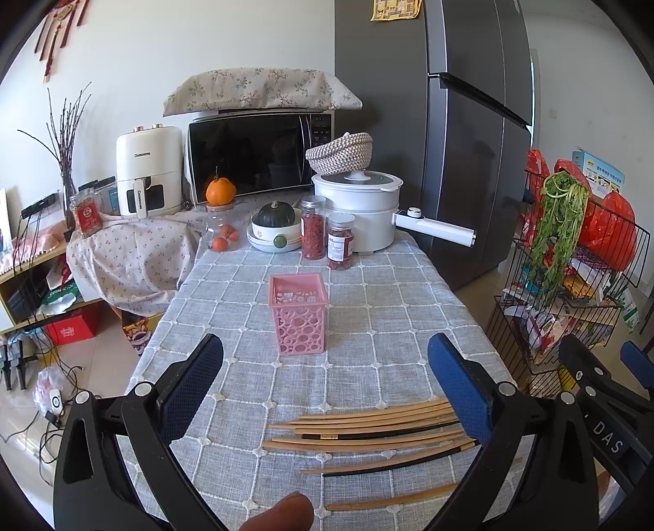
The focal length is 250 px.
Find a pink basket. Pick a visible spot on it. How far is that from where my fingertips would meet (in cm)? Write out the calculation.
Where the fingertips would meet: pixel (326, 332), depth ~ 13.1 cm
Pink basket: pixel (294, 327), depth ~ 33.7 cm
Ahead = object depth - fingertip depth = 33.7 - 13.1 = 20.6 cm
Right of the fingertips ~ -4.4 cm
Down from the fingertips ~ 4.8 cm
Total distance = sqrt(ahead**2 + right**2 + down**2) = sqrt(20.6**2 + (-4.4)**2 + 4.8**2) = 21.6 cm
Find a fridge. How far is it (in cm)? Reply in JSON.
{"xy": [441, 81], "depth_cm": 50.4}
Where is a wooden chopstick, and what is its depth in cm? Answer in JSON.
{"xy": [460, 445], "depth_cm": 20.9}
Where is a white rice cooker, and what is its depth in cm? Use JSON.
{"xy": [366, 194], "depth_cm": 54.4}
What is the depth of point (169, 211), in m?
0.675
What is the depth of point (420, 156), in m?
0.676
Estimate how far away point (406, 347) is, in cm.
37.2
